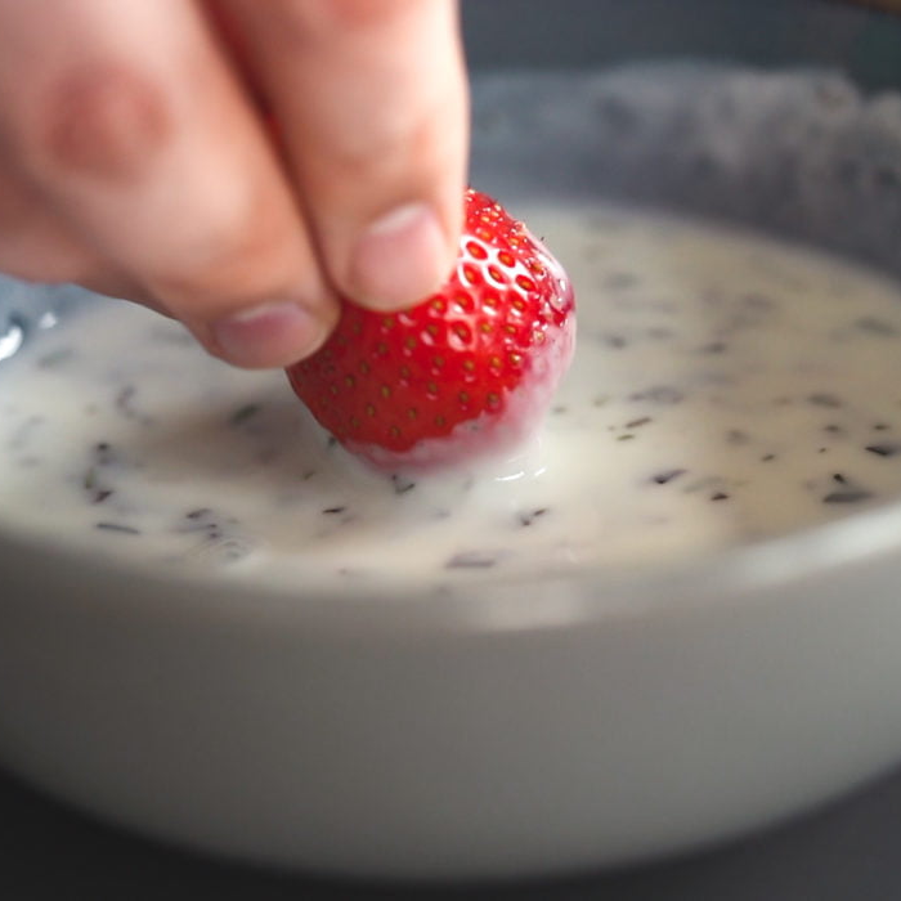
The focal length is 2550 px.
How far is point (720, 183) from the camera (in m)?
0.412
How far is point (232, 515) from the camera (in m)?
0.325
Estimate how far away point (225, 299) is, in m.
0.253
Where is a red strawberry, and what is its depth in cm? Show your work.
Position in the image: (449, 355)
Opposite edges: (340, 439), (561, 269)
Span in the image = sqrt((561 - 340)^2 + (439 - 269)^2) = 279 px
Physical span: about 3.4 cm
Depth = focal length * physical span / span in the image = 2550 * 3.4 / 279 = 31.1 cm
